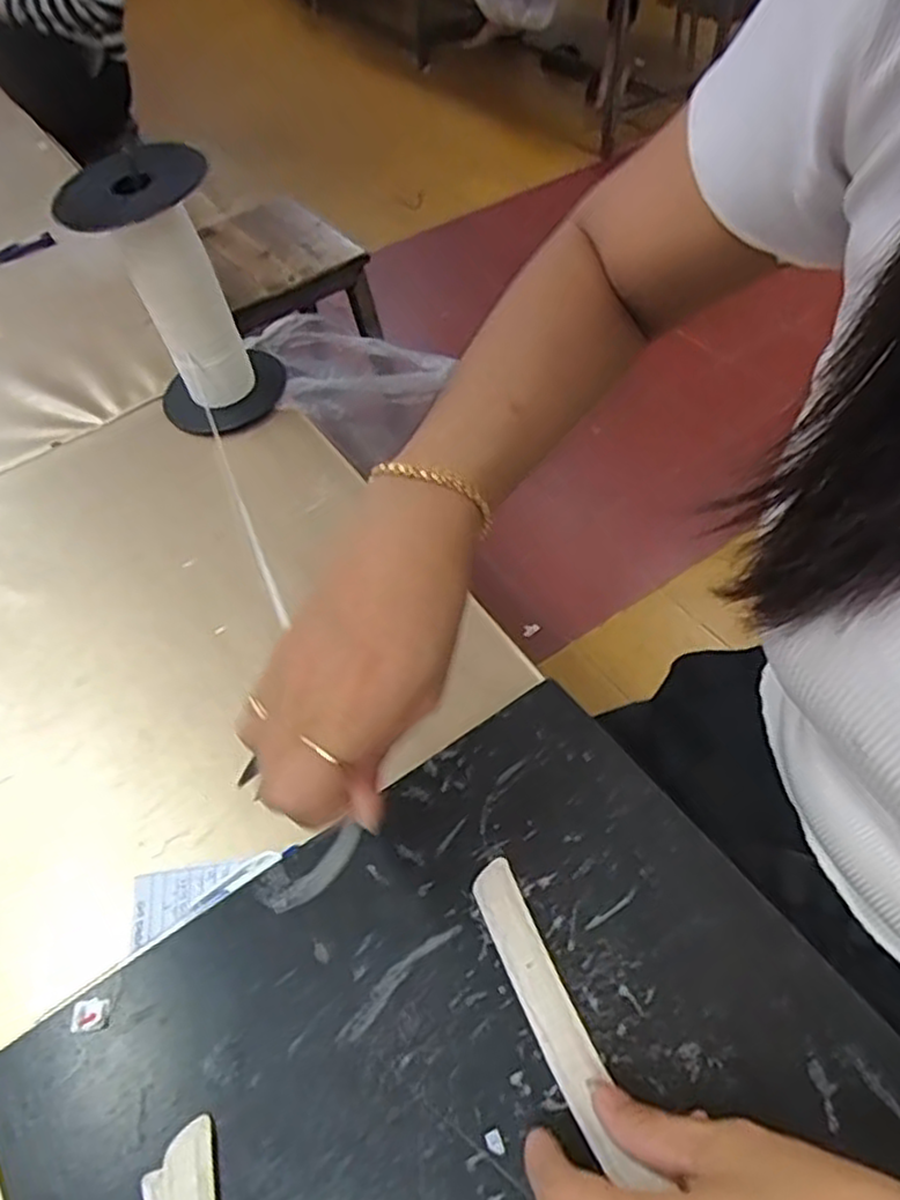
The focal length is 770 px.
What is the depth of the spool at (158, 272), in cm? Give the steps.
Opposite edges: (111, 154), (249, 427)
Actual span ≈ 21.7 cm
Span in the image = sqrt((249 - 111)^2 + (427 - 154)^2) = 306 px
Depth = focal length * actual span / span in the image = 770 * 21.7 / 306 = 54.6 cm
